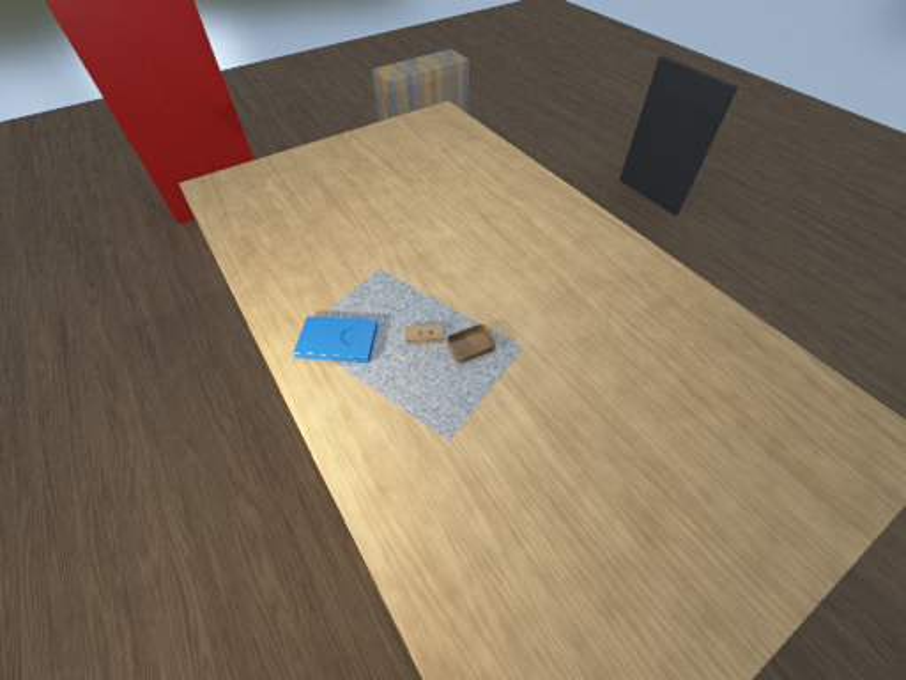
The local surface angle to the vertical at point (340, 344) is 85 degrees.
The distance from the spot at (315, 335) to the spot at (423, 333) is 24.7 cm.
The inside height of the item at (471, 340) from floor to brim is 2.0 cm.
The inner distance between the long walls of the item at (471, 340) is 6.7 cm.
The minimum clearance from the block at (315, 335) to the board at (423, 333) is 6.6 cm.
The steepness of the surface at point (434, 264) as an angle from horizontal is 0 degrees.
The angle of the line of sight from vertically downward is 38 degrees.
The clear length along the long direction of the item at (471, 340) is 9.4 cm.
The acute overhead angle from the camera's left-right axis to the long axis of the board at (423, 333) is 5 degrees.
